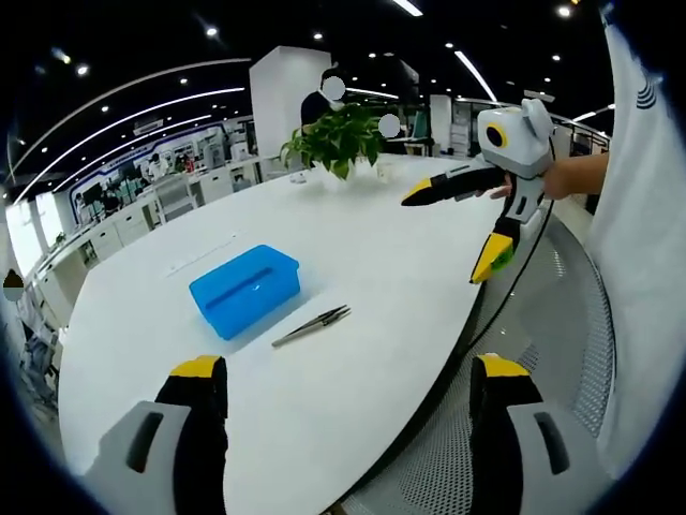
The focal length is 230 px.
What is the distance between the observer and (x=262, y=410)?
0.640ft

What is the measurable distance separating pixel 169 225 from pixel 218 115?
522.3 centimetres

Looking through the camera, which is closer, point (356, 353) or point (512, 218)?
point (512, 218)

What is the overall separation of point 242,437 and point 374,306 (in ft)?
0.827

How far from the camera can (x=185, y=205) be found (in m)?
2.004

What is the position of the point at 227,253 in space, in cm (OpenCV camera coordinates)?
(-29.5, -1.4, 50.3)

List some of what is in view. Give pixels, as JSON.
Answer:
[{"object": "container", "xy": [245, 288]}]

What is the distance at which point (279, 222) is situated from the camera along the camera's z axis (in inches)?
25.01

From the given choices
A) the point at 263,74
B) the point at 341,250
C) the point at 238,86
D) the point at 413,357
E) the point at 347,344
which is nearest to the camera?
the point at 413,357

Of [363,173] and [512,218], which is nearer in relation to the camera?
[512,218]

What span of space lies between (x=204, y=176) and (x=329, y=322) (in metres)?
2.677

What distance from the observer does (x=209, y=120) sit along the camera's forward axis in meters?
4.010

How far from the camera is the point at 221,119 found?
414.7 cm

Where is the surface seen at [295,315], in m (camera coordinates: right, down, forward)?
(-0.077, 0.083, 0.321)

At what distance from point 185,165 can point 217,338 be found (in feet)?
17.461

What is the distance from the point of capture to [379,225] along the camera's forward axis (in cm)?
56.4

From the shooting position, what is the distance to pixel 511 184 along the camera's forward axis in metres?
0.188

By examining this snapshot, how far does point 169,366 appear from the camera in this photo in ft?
0.750
